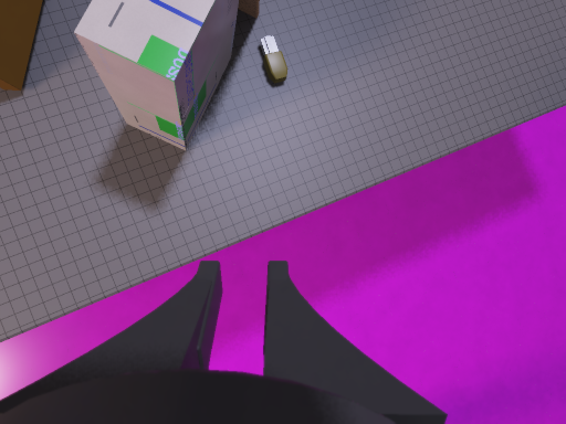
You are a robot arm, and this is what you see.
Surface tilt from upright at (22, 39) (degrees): 21
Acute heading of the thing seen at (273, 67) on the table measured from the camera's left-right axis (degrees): 71
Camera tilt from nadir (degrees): 13
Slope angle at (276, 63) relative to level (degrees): 0
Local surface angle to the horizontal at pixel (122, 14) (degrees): 0
